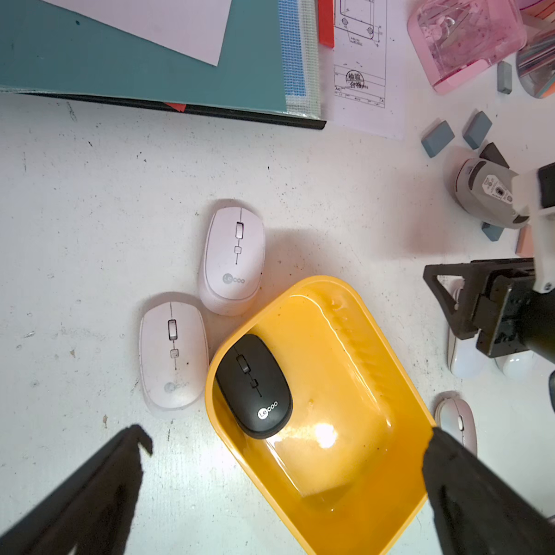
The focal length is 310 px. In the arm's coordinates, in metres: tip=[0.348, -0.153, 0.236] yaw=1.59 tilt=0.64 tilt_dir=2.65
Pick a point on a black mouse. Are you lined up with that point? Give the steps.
Black mouse: pixel (253, 385)
Going straight down, the gripper lands at: (206, 349)
Error right in the image ≈ 0.045 m
Error up in the image ≈ -0.035 m
Image right, in the arm's axes = (cos(yaw), sin(yaw)) = (cos(1.59), sin(1.59)) = (-0.019, 1.000)
Image up, in the arm's axes = (-sin(yaw), cos(yaw)) = (-1.000, -0.019)
Move = error right * image right + error up * image up = 0.045 * (-0.019, 1.000) + (-0.035) * (-1.000, -0.019) = (0.034, 0.046) m
New position = tip + move = (0.348, -0.153) + (0.034, 0.046) = (0.382, -0.107) m
Length of the move = sqrt(0.034^2 + 0.046^2) = 0.057 m
Lined up (within 0.02 m)? 0.057 >= 0.02, so no
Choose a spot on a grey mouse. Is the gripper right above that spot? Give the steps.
Grey mouse: pixel (484, 193)
Going straight down, the gripper lands at: (206, 349)
Error right in the image ≈ 0.339 m
Error up in the image ≈ 0.165 m
Image right, in the arm's axes = (cos(yaw), sin(yaw)) = (cos(1.59), sin(1.59)) = (-0.019, 1.000)
Image up, in the arm's axes = (-sin(yaw), cos(yaw)) = (-1.000, -0.019)
Move = error right * image right + error up * image up = 0.339 * (-0.019, 1.000) + 0.165 * (-1.000, -0.019) = (-0.171, 0.336) m
New position = tip + move = (0.348, -0.153) + (-0.171, 0.336) = (0.177, 0.183) m
Length of the move = sqrt((-0.171)^2 + 0.336^2) = 0.377 m
Lined up (within 0.02 m)? 0.377 >= 0.02, so no
